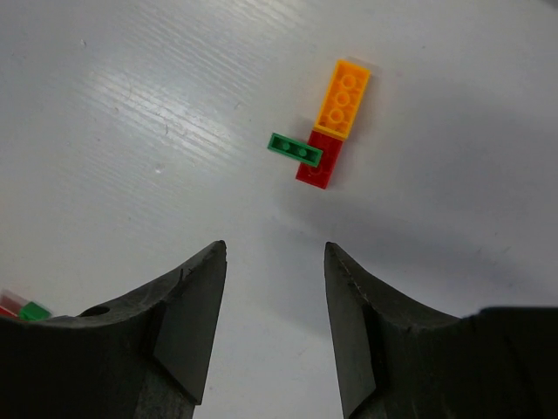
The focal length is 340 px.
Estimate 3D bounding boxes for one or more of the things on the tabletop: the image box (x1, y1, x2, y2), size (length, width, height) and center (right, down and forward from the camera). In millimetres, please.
orange toy brick: [314, 60, 371, 141], [32, 16, 18], [29, -50, 157] mm
red toy brick: [296, 130, 343, 189], [24, 16, 18], [20, -25, 168] mm

